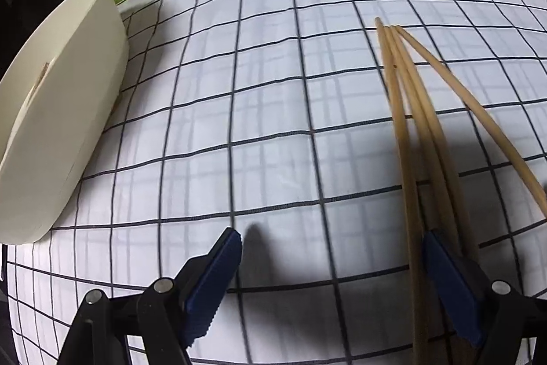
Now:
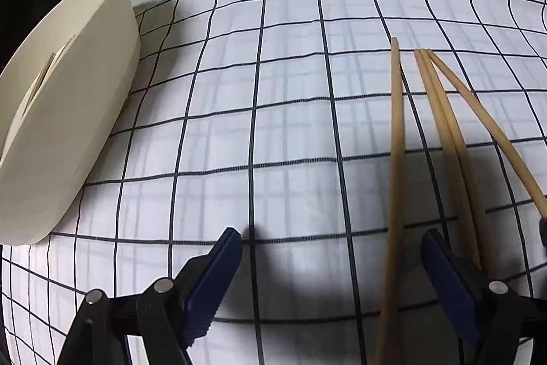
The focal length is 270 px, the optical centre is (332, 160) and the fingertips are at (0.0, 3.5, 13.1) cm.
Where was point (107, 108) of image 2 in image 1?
[99, 108]
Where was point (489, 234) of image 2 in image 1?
[464, 198]
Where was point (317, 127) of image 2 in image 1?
[290, 104]
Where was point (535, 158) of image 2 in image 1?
[511, 123]
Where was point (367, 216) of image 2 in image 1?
[339, 183]
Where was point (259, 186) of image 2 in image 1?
[237, 162]
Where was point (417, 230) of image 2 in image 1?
[389, 194]
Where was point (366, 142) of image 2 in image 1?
[337, 114]
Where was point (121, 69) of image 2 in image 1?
[109, 72]
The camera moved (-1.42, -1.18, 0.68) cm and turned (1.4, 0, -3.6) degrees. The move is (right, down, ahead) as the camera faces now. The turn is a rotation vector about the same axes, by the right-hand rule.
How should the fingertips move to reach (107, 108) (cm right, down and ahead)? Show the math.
In image 1: (99, 108)
Lens distortion: too large to triangulate
Depth by eye ~ 13.3 cm
Right of the camera ~ -15.2 cm
Down from the camera ~ -3.5 cm
Offset = (right, down, depth) - fingertips = (-15.2, -3.5, 13.3) - (0.0, 3.5, 13.1) = (-15.2, -7.0, 0.2) cm
Would closing now pinch that exact spot? no
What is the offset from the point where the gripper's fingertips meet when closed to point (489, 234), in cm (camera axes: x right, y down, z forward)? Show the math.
In image 1: (464, 198)
Lens distortion: too large to triangulate
Depth by eye ~ 11.8 cm
Right of the camera ~ 8.1 cm
Down from the camera ~ 3.8 cm
Offset = (right, down, depth) - fingertips = (8.1, 3.8, 11.8) - (0.0, 3.5, 13.1) = (8.1, 0.3, -1.3) cm
Would closing now pinch that exact spot? no
